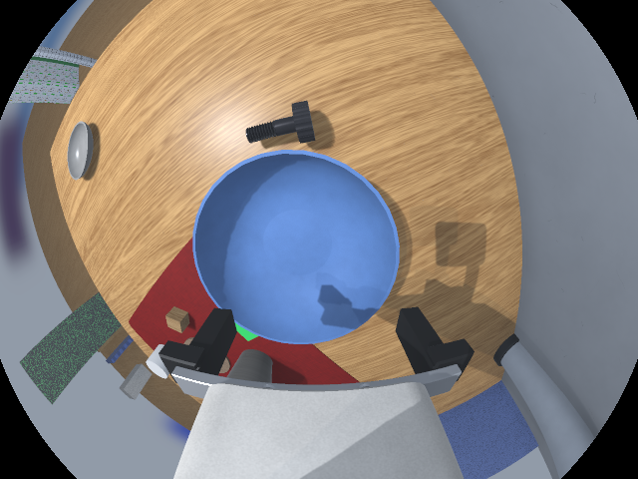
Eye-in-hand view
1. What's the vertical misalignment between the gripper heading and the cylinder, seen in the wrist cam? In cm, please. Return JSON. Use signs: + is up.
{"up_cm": -20.8}
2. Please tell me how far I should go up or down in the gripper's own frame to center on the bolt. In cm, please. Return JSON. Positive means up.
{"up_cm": 12.6}
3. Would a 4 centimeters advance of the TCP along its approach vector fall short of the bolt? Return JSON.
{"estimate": true}
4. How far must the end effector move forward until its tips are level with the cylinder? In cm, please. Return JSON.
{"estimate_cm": 8.9}
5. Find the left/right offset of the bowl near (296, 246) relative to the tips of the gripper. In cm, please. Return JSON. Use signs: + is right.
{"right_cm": -2.0}
